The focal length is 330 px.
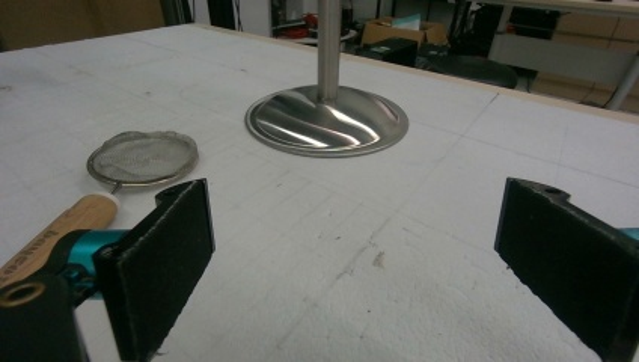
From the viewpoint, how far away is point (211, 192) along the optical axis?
0.207m

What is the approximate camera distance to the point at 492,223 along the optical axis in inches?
7.30

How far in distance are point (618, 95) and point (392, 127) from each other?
1.727 m

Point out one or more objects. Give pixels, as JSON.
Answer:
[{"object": "mesh bowl", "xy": [142, 157]}]

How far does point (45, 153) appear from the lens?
24.3 centimetres

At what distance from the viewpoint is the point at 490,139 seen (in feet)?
0.884

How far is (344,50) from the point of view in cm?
314.6

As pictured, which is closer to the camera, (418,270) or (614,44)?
(418,270)

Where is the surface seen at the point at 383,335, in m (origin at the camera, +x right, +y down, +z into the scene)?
(0.026, 0.063, 0.132)

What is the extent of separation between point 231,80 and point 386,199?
0.262 m

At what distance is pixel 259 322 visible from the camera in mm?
136

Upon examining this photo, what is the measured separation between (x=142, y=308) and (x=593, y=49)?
6.554 feet

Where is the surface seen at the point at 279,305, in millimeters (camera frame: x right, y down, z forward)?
(-17, 54, 142)

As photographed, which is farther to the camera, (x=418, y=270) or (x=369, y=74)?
(x=369, y=74)

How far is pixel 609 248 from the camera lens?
0.059 metres

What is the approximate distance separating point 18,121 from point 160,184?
0.184 meters

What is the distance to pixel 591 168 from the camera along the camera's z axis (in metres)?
0.236

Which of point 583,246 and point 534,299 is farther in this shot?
point 534,299
